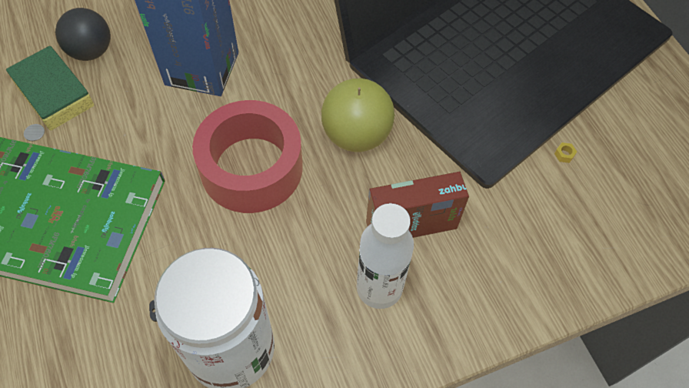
From the viewpoint of this photo, the laptop seen at (495, 68) is 78 centimetres away.
Depth-wise, of the surface at (364, 267) and the surface at (666, 214), the nearer is the surface at (364, 267).
From where the picture was taken, the ball seen at (82, 34) is about 74 centimetres away.
The distance between the lens and the coin seen at (34, 132) is 74 centimetres.
Of the surface at (182, 302) and the surface at (387, 42), the one in front from the camera's view is the surface at (182, 302).
